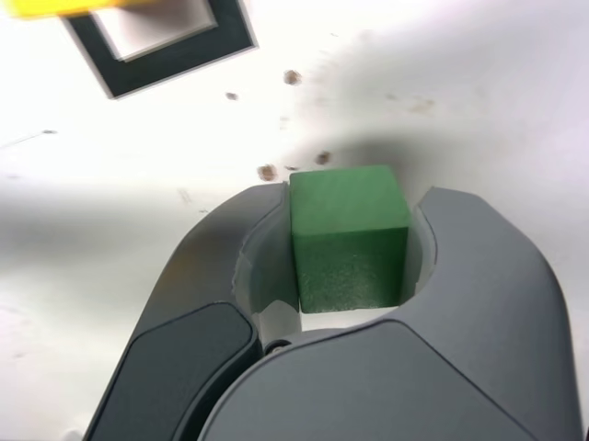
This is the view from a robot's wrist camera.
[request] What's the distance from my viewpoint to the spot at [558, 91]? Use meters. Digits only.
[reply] 0.210
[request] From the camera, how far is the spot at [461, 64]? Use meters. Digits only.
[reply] 0.204
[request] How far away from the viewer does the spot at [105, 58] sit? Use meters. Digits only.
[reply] 0.210
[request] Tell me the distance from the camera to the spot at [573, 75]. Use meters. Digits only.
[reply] 0.205
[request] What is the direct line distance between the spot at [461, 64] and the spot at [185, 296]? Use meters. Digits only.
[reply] 0.204
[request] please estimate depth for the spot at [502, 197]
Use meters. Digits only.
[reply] 0.251
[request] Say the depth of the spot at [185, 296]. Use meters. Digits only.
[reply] 0.079
